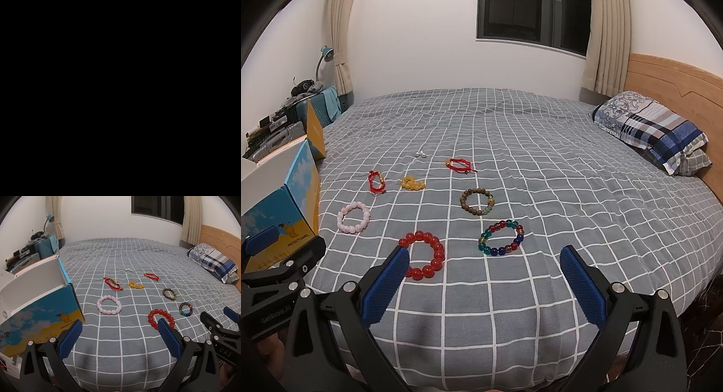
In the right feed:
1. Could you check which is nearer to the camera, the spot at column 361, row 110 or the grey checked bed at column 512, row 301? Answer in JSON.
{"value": "grey checked bed at column 512, row 301"}
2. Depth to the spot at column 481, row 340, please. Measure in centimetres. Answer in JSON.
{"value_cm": 13.9}
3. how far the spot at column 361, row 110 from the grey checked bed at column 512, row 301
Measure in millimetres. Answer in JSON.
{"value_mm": 1258}
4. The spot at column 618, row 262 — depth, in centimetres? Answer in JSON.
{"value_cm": 20.9}
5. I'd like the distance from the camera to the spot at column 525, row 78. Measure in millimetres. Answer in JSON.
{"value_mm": 1058}
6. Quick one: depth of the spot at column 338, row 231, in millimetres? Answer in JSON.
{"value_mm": 230}
